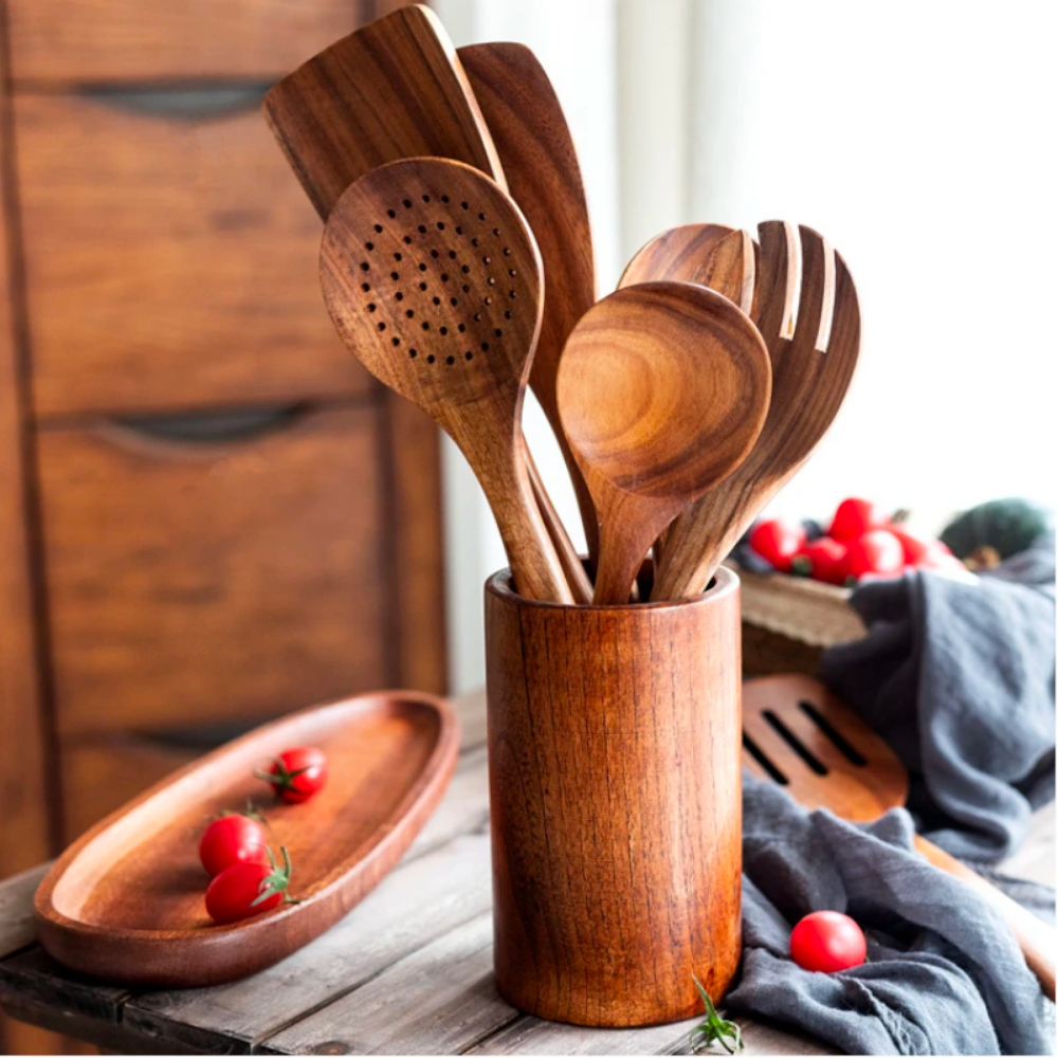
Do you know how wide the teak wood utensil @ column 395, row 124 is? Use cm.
Around 8 centimetres
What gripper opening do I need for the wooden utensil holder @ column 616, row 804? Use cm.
Around 10 centimetres
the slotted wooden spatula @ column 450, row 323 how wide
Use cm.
Around 7 centimetres
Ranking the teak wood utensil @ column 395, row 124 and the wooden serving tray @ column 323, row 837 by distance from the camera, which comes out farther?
The wooden serving tray
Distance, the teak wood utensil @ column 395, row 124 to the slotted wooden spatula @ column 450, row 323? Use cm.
Around 11 centimetres
